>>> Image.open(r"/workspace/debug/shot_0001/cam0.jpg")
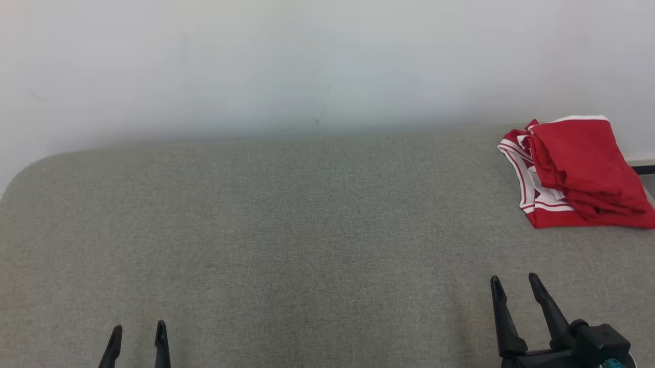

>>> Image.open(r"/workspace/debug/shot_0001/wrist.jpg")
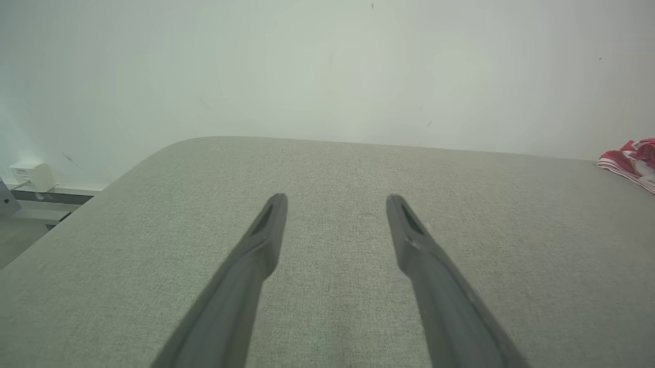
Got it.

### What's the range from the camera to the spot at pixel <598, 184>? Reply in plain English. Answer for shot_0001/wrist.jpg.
It's about 39 centimetres away.

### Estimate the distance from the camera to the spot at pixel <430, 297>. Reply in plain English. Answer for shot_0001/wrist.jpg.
7 centimetres or so.

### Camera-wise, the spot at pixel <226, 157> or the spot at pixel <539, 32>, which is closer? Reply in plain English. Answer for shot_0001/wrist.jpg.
Pretty sure it's the spot at pixel <226, 157>.

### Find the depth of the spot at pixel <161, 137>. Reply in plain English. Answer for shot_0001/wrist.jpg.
Approximately 68 centimetres.

